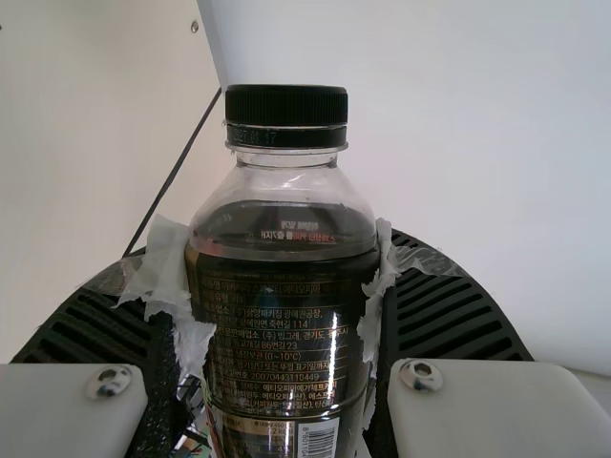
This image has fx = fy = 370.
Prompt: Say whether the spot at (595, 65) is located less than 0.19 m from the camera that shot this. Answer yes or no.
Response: no

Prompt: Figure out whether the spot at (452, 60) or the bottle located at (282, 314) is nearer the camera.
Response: the bottle located at (282, 314)

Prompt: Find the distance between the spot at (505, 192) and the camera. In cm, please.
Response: 58.4 cm

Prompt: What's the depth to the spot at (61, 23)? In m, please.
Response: 0.281 m

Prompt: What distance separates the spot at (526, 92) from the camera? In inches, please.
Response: 16.9 in

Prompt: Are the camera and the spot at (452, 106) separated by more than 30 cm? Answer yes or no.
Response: yes

